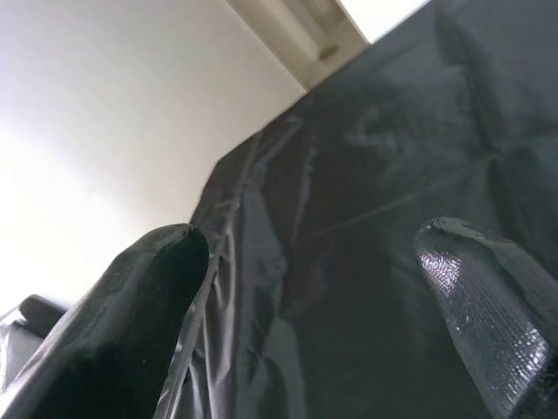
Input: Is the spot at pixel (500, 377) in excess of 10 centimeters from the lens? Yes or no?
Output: No
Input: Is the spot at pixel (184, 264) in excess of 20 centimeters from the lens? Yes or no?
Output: No
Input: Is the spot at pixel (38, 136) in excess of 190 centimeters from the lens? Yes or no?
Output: No
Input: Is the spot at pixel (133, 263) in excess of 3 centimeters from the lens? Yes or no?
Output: Yes
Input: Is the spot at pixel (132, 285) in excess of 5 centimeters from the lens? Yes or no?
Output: Yes
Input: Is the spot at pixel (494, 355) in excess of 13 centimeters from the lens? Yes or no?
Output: No
